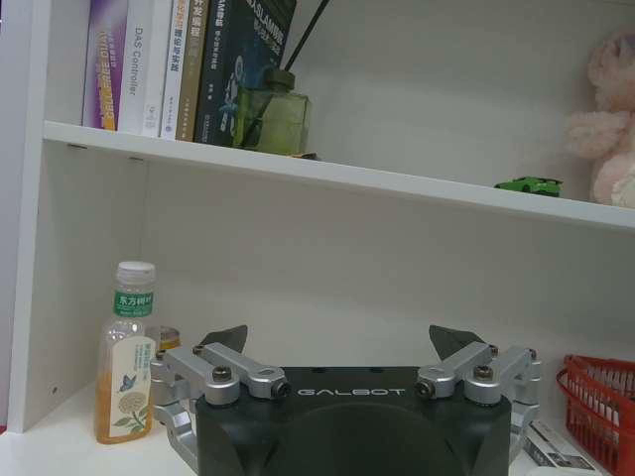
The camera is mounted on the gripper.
> From where the camera is, is point <370, 137> the more distant one compared to the tiny glossy green car located at <529, 185>? Write 1 for yes and 0 for no.
1
> Check the photo: how much farther is point <250, 300> than the plastic bottle located at <125, 352>, in millimeters?
about 201 millimetres
> Based on this photo, what's the distance between the tiny glossy green car located at <529, 185> and point <370, 137>, in millimeters?
about 239 millimetres
